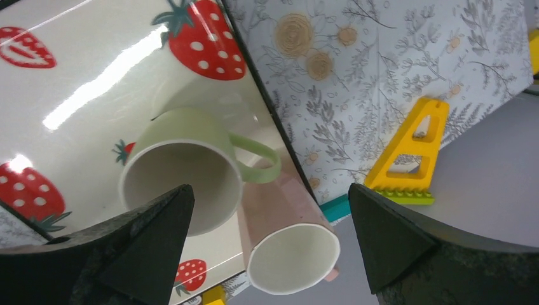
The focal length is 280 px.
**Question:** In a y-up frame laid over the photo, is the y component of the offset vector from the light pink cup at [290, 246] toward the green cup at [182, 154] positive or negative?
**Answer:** positive

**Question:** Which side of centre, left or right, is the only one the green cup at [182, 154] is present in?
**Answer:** left

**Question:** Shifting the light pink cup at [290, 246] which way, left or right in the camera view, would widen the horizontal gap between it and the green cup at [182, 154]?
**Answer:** right

